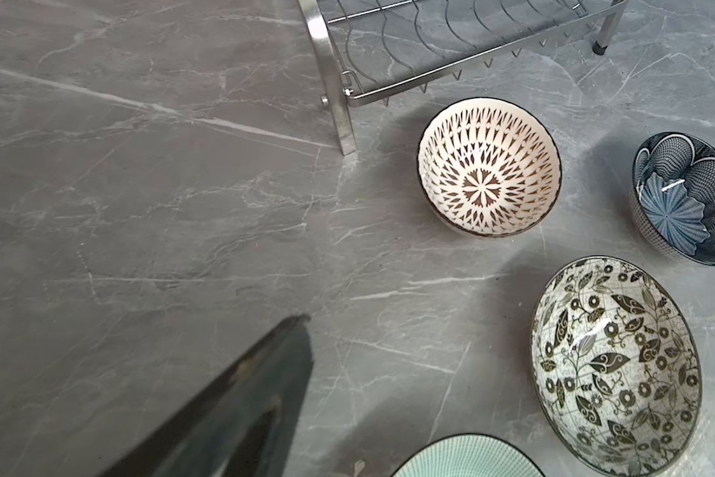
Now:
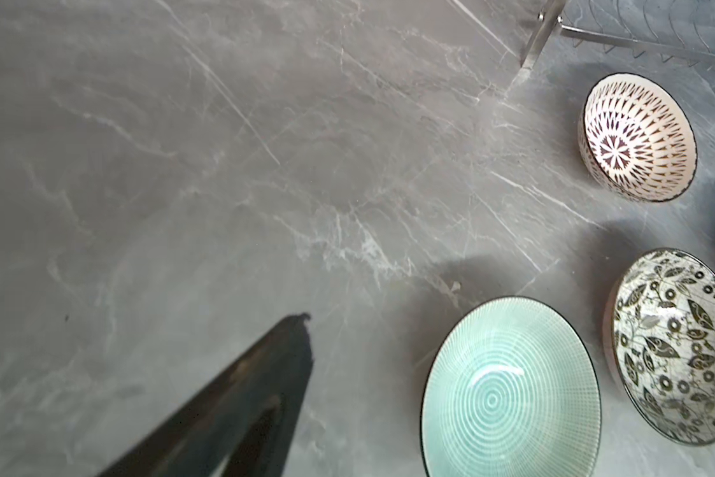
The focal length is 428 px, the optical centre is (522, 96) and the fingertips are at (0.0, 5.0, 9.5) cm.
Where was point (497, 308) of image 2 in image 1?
[413, 467]
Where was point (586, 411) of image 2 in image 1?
out of view
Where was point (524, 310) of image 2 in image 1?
[439, 455]
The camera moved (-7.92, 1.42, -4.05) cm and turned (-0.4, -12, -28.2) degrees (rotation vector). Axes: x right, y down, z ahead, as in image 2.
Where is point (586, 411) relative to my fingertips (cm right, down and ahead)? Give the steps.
Match in image 1: out of view, so can't triangulate
Estimated depth ≈ 27.3 cm
Right of the camera ≈ 4.1 cm
Down from the camera ≈ 18.8 cm
Offset = (right, down, depth) - fingertips = (4.1, 18.8, 27.3) - (0.0, 5.0, 9.5) = (4.1, 13.8, 17.8) cm
Would the fingertips close on that exact spot? no
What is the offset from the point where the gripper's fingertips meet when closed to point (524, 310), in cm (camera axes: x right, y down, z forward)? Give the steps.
Match in image 1: (439, 455)
Lens distortion: small
With the camera's turn undone = (439, 455) rotated by (0.4, 12, 28.2) degrees = (378, 374)
Shift in x = 378 - 524 = -146 px
Pixels from centre = 378 - 522 = -144 px
Depth = (focal length · move right - pixels from centre · move ahead) / shift = (428 · (-7.92) - (-144) · (-4.05)) / (-146) = (-3389.76 - 583.2) / (-146) = -3972.96 / (-146) = 27.2 cm
Right of the camera ≈ 0.2 cm
Down from the camera ≈ 12.8 cm
Offset = (right, down, depth) - fingertips = (0.2, 12.8, 27.2) - (0.0, 5.0, 9.5) = (0.2, 7.8, 17.7) cm
Would the fingertips close on that exact spot? no
